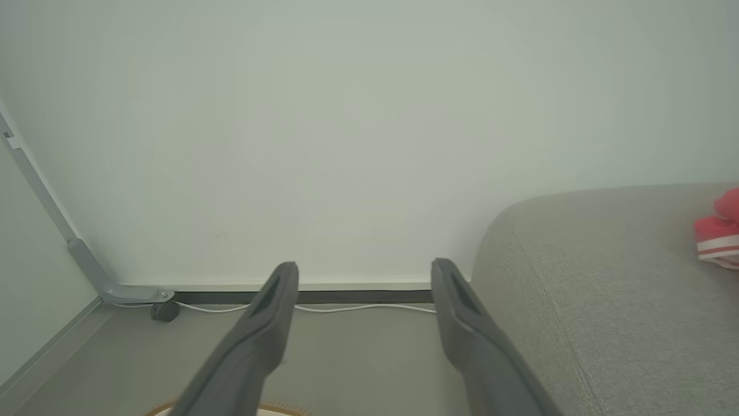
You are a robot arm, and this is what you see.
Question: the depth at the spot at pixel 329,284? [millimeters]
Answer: approximately 828 mm

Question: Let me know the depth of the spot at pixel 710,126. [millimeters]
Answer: approximately 569 mm

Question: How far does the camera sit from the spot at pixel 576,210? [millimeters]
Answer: approximately 442 mm

